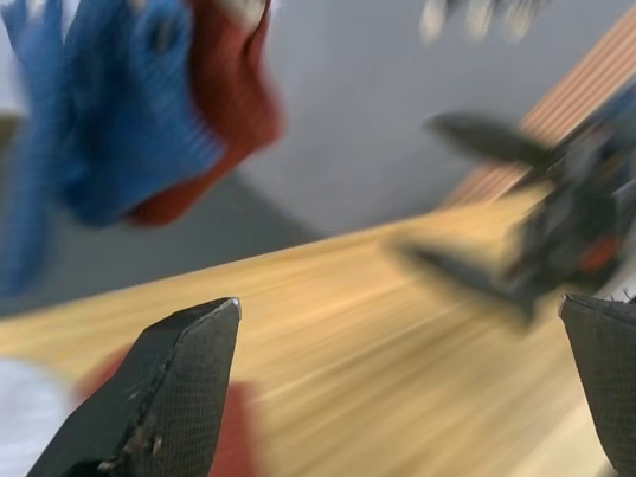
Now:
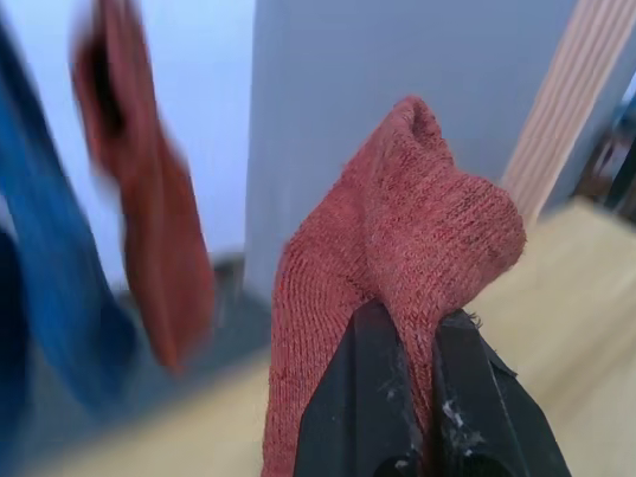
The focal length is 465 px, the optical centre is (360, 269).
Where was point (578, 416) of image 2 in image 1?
[483, 334]
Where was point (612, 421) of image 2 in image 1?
[502, 343]
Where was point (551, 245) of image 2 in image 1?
[507, 216]
